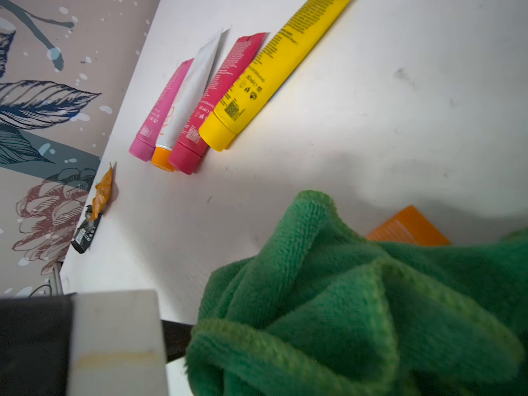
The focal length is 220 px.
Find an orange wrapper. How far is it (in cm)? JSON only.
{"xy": [103, 187], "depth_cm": 39.5}
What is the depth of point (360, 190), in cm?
11.2
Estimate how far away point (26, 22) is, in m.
0.408
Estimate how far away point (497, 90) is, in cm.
8.6
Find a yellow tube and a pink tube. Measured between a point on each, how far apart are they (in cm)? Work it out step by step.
Yellow tube: at (295, 40), depth ≈ 15.0 cm
Pink tube: at (143, 146), depth ≈ 29.0 cm
Gap across the image ≈ 16.7 cm
Depth gap = 29.0 − 15.0 = 14.0 cm
Distance = √(gap across the image² + depth gap²) = √(16.7² + 14.0²) = 21.8 cm
